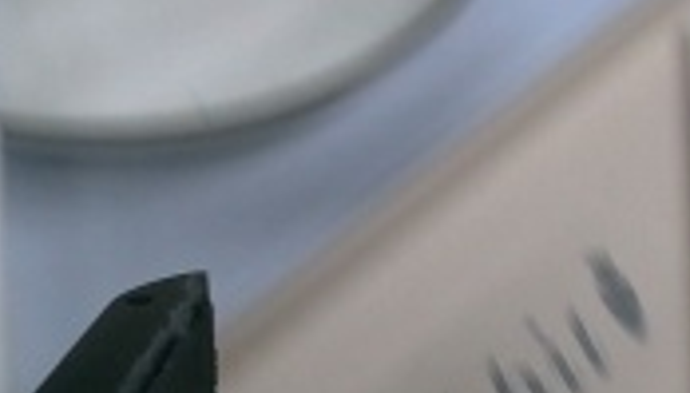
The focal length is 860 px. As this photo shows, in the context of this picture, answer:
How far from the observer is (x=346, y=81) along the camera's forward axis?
189 millimetres

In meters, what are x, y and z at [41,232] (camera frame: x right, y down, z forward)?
(-0.067, 0.008, 0.195)

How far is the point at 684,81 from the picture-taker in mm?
224

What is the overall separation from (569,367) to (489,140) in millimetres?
56

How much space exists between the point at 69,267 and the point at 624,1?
16.2cm

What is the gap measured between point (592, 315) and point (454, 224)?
3.8cm

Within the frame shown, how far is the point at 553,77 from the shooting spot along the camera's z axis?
20.9 cm

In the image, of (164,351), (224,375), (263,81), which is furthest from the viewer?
(263,81)

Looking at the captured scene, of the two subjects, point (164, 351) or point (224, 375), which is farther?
point (224, 375)

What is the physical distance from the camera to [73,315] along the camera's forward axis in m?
0.186

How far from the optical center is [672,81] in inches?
8.80

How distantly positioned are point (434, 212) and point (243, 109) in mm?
50

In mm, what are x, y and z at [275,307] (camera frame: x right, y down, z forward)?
(-14, 23, 178)

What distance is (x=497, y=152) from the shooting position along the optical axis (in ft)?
0.677

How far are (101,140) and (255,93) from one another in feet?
0.131

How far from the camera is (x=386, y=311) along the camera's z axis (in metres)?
0.187

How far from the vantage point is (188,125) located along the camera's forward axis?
17.7cm

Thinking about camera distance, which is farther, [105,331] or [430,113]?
[430,113]

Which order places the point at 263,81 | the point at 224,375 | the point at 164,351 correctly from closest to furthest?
1. the point at 164,351
2. the point at 224,375
3. the point at 263,81

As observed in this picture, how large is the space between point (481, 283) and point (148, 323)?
116mm

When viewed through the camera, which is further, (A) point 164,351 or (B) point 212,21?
(B) point 212,21

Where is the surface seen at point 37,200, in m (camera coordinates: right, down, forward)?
(-0.069, 0.001, 0.199)

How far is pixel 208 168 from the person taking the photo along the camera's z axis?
20.6 cm
